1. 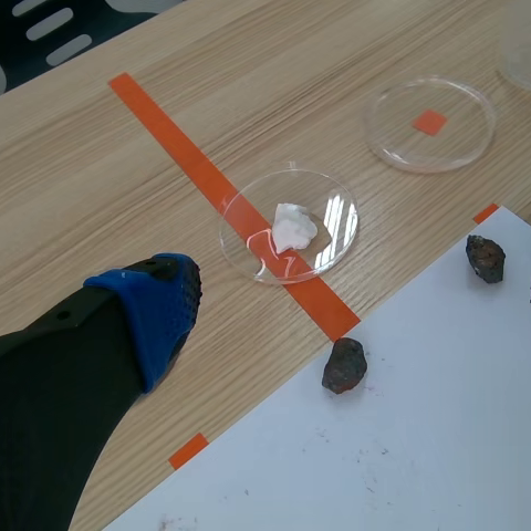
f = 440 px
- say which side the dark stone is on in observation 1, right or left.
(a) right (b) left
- a
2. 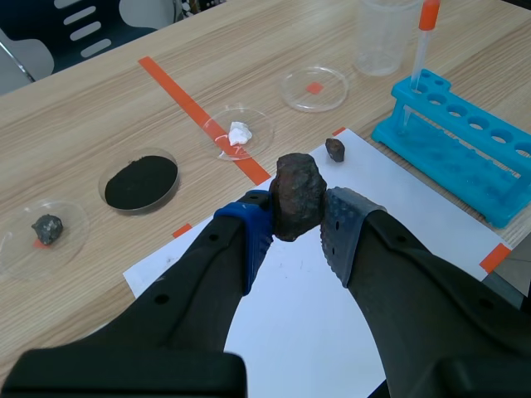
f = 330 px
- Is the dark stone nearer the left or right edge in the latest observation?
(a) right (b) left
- b
